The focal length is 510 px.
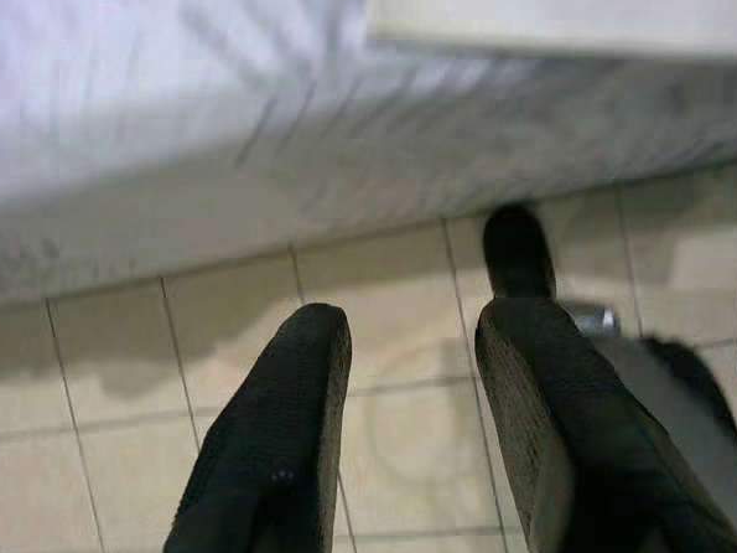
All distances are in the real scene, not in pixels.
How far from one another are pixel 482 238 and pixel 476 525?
345 mm

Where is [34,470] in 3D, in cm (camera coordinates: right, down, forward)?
(-51.2, 29.7, 77.4)

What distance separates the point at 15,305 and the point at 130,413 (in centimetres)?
23.6

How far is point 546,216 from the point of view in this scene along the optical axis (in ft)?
1.77

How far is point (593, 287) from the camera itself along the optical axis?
0.54 metres

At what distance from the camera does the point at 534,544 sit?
0.07m

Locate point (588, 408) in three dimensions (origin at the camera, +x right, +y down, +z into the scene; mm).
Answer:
(27, 16, 61)

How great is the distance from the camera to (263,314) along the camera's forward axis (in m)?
0.63

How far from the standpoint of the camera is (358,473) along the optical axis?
63.1 cm

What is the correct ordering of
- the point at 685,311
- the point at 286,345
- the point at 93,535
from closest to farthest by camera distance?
the point at 286,345
the point at 685,311
the point at 93,535

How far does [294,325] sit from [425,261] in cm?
49.2

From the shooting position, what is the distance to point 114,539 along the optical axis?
0.75m

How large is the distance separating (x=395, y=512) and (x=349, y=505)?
60 millimetres

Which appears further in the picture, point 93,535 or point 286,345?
point 93,535

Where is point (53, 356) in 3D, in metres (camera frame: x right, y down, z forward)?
(-0.460, 0.117, 0.740)

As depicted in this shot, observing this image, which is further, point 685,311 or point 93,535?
point 93,535

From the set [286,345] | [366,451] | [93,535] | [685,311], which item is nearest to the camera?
[286,345]

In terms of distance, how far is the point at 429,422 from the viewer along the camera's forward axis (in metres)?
0.60

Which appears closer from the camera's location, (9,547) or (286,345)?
(286,345)

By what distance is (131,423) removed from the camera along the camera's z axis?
720 millimetres

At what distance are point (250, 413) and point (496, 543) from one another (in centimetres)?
63.9

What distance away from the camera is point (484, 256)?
559 mm
